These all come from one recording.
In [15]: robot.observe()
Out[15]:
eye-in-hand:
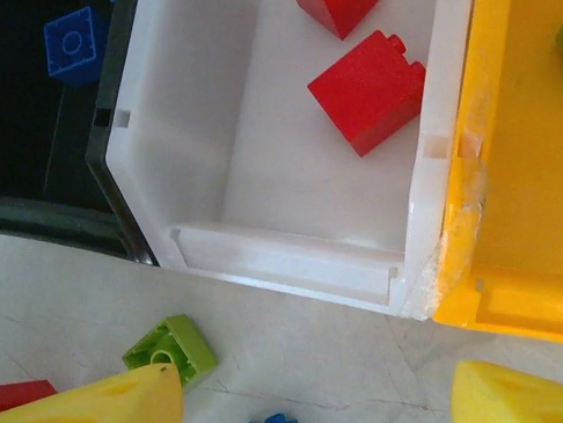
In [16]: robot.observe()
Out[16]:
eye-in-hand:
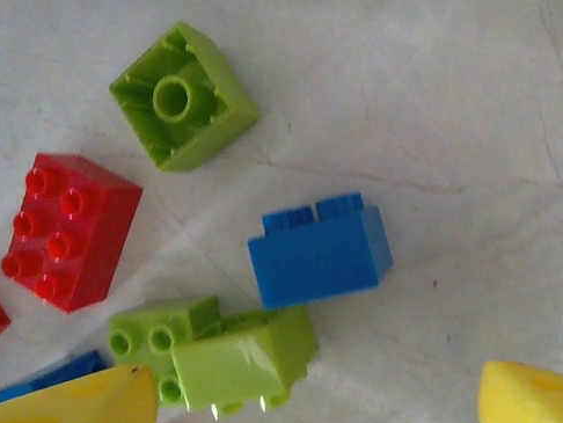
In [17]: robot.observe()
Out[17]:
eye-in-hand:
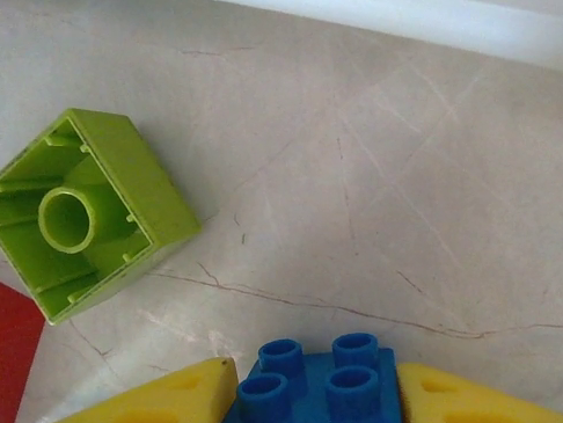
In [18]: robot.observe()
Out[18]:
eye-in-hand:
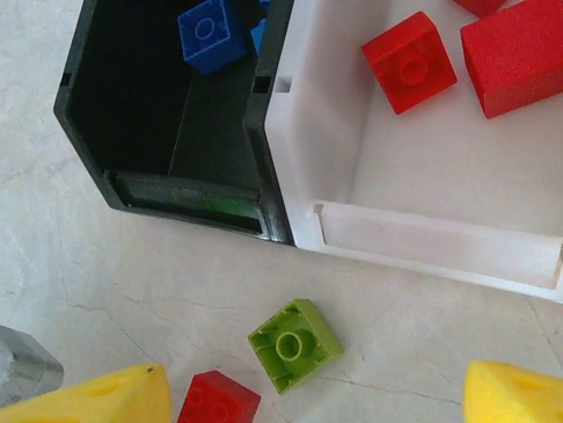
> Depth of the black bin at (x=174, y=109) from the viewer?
28.2 cm.
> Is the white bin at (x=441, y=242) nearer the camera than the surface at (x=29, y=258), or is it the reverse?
The white bin at (x=441, y=242).
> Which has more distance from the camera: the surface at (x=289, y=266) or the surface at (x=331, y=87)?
The surface at (x=289, y=266).
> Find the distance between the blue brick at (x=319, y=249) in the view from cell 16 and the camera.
11.4 cm.
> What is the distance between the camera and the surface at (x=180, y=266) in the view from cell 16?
16.5 cm.
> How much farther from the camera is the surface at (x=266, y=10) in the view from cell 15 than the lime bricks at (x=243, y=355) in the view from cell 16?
11.9 cm.
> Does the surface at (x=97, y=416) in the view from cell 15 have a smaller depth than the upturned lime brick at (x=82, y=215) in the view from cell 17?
Yes.
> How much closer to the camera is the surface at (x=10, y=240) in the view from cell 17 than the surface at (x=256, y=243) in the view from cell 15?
8.7 cm.
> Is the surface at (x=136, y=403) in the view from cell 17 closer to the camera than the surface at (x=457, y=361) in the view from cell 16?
Yes.
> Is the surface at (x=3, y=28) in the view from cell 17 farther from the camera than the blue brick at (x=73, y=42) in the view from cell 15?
No.
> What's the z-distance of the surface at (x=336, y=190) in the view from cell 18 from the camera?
21.2 cm.
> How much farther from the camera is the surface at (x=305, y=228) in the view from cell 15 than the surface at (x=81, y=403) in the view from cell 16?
14.8 cm.
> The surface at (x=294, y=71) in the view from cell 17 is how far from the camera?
9.8 cm.
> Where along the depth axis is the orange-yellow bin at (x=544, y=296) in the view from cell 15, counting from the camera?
14.4 cm.
